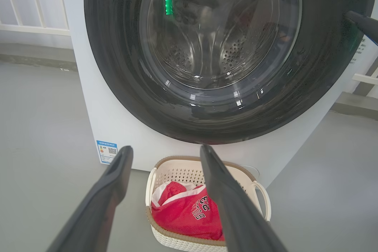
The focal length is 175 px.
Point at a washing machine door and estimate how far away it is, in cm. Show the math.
Pixel: (116, 69)
Edge pixels: (100, 71), (343, 71)
Size in pixels = 343 - 100 = 243 px
Real size ~ 47.0 cm
Distance = focal length * real size / size in pixels = 175 * 47.0 / 243 = 33.8 cm
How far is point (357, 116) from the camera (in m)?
1.14
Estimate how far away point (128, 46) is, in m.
0.37
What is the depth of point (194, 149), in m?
0.52
